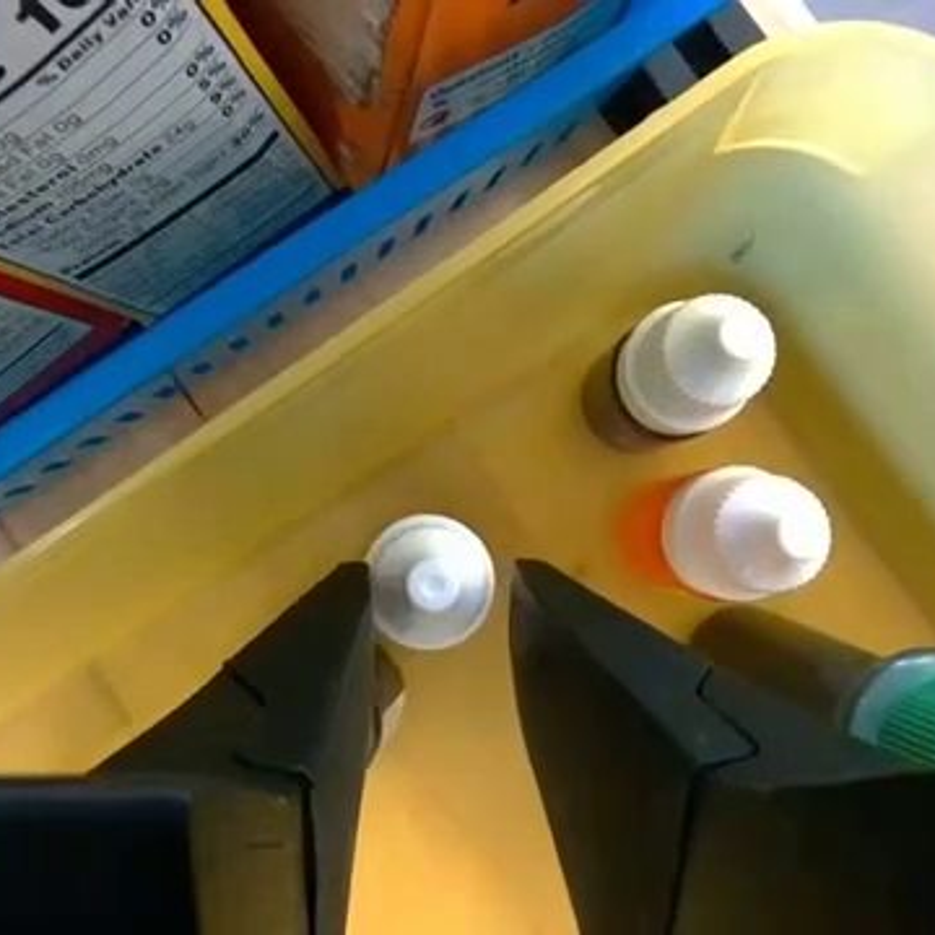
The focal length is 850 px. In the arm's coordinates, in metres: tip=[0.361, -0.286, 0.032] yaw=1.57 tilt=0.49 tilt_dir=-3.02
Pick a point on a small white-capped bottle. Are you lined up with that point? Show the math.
Small white-capped bottle: pixel (427, 577)
Spot straight below the gripper: (456, 607)
Error right in the image ≈ -0.003 m
Error up in the image ≈ 0.004 m
Image right, in the arm's axes = (cos(yaw), sin(yaw)) = (cos(1.57), sin(1.57)) = (0.001, 1.000)
Image up, in the arm's axes = (-sin(yaw), cos(yaw)) = (-1.000, 0.001)
Move = error right × image right + error up × image up = -0.003 × (0.001, 1.000) + 0.004 × (-1.000, 0.001) = (-0.004, -0.003) m
New position = tip + move = (0.361, -0.286) + (-0.004, -0.003) = (0.357, -0.289) m
Length of the move = √((-0.004)² + (-0.003)²) = 0.005 m
Lined up (within 0.02 m)? 0.005 < 0.02, so yes
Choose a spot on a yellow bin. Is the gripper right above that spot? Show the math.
Yellow bin: pixel (902, 206)
Spot straight below the gripper: (456, 607)
Error right in the image ≈ 0.050 m
Error up in the image ≈ 0.045 m
Image right, in the arm's axes = (cos(yaw), sin(yaw)) = (cos(1.57), sin(1.57)) = (0.001, 1.000)
Image up, in the arm's axes = (-sin(yaw), cos(yaw)) = (-1.000, 0.001)
Move = error right × image right + error up × image up = 0.050 × (0.001, 1.000) + 0.045 × (-1.000, 0.001) = (-0.045, 0.050) m
New position = tip + move = (0.361, -0.286) + (-0.045, 0.050) = (0.316, -0.236) m
Length of the move = √((-0.045)² + 0.050²) = 0.067 m
Lined up (within 0.02 m)? 0.067 ≥ 0.02, so no
